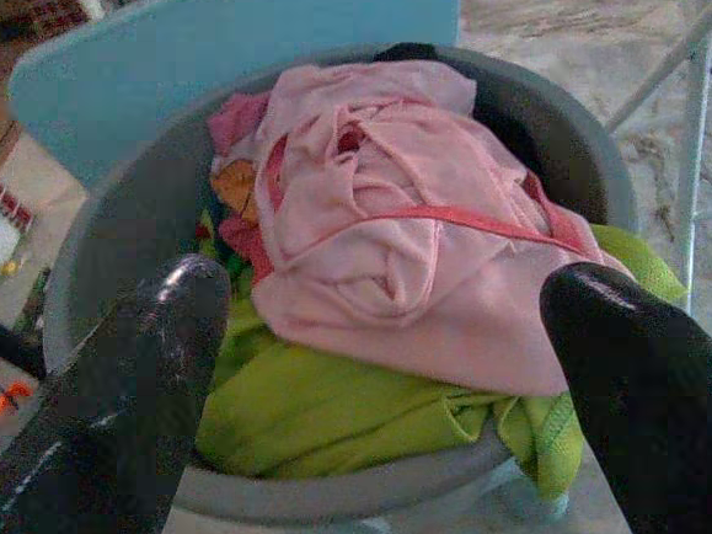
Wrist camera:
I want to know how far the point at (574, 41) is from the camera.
49.0 in

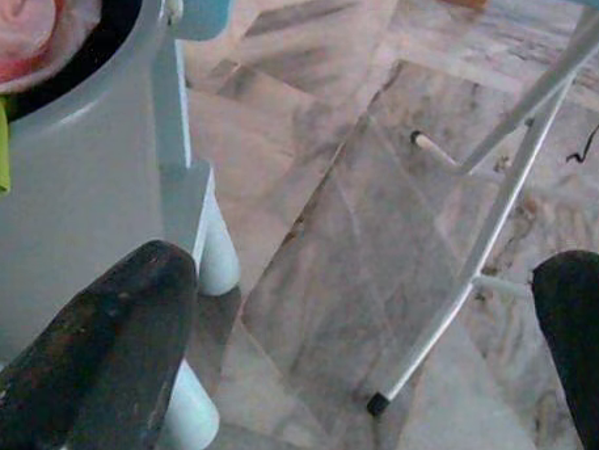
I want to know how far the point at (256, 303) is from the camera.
33.3 in

